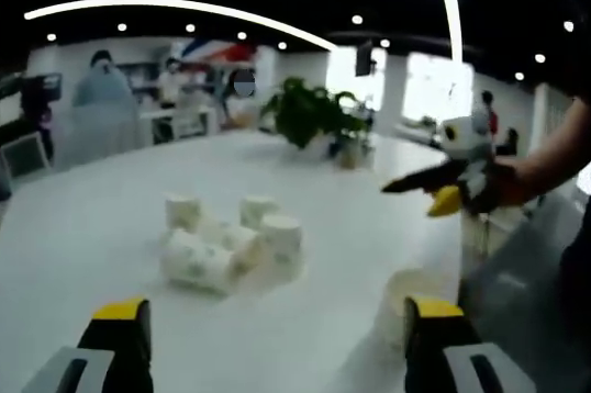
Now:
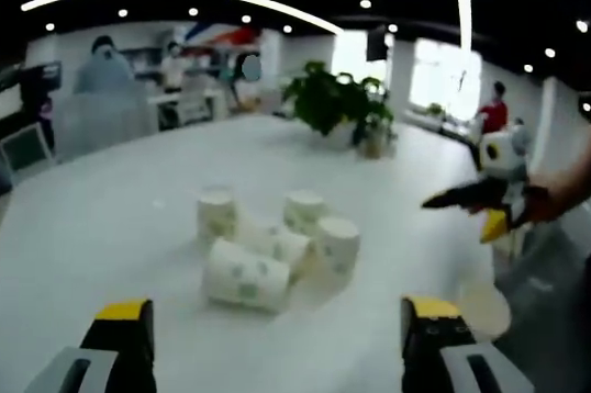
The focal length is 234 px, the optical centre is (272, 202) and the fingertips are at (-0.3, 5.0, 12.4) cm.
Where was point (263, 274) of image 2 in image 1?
[209, 258]
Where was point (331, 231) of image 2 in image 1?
[270, 223]
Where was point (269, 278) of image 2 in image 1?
[214, 261]
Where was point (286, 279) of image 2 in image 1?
[228, 263]
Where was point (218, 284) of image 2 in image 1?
[174, 266]
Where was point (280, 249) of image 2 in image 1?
[229, 240]
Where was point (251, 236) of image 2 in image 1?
[208, 229]
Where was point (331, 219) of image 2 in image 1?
[278, 215]
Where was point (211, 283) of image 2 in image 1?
[169, 265]
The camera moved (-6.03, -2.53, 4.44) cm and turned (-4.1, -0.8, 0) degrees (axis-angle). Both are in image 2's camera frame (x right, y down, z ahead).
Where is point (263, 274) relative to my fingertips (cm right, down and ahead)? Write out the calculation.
In image 1: (209, 258)
Lens distortion: small
Without the rotation = (209, 258) rotated by (4.1, 0.8, 0) degrees = (213, 240)
Disparity in x = 213 - 263 = -50 px
Pixels from centre = 213 - 272 = -59 px
Depth = (focal length · move right - pixels from centre · move ahead) / disparity = (234 · (-6.03) - (-59) · 4.44) / (-50) = (-1411.02 - (-261.96)) / (-50) = -1149.06 / (-50) = 23.0 cm
Right of the camera ≈ -0.9 cm
Down from the camera ≈ 7.4 cm
From the fingertips = (right, down, depth) - fingertips = (-0.9, 7.4, 23.0) - (-0.3, 5.0, 12.4) = (-0.6, 2.4, 10.6) cm
If I closed now, would that point be between the fingertips? no
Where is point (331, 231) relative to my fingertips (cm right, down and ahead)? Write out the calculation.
In image 1: (270, 223)
Lens distortion: small
Without the rotation = (270, 223) rotated by (4.1, 0.8, 0) degrees = (273, 206)
Disparity in x = 273 - 331 = -58 px
Pixels from centre = 273 - 272 = 1 px
Depth = (focal length · move right - pixels from centre · move ahead) / disparity = (234 · (-6.03) - 1 · 4.44) / (-58) = (-1411.02 - 4.44) / (-58) = -1415.46 / (-58) = 24.4 cm
Right of the camera ≈ 6.3 cm
Down from the camera ≈ 3.1 cm
From the fingertips = (right, down, depth) - fingertips = (6.3, 3.1, 24.4) - (-0.3, 5.0, 12.4) = (6.6, -1.9, 12.0) cm
If I closed now, would that point be between the fingertips? no
